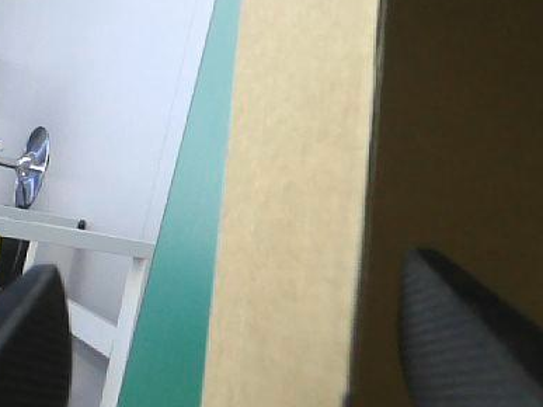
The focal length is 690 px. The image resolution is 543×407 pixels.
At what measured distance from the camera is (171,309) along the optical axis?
536 mm

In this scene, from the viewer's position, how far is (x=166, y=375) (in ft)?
1.719

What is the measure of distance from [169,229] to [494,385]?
489 mm

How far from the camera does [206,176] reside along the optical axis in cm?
53.5

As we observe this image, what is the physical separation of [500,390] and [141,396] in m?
0.493

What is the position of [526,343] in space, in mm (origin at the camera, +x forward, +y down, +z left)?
(90, 17, -31)

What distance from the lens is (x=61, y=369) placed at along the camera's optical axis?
0.114 metres

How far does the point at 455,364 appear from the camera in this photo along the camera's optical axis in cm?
9.9

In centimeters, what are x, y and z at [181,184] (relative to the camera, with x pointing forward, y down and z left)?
(56.3, -1.5, 7.3)

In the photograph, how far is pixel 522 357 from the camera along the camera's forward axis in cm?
8.7

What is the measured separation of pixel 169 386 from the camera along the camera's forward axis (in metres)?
0.519

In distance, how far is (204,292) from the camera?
1.665ft

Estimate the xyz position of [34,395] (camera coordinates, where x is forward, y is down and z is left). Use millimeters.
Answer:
(102, 27, 34)

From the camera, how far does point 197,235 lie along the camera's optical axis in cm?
52.9
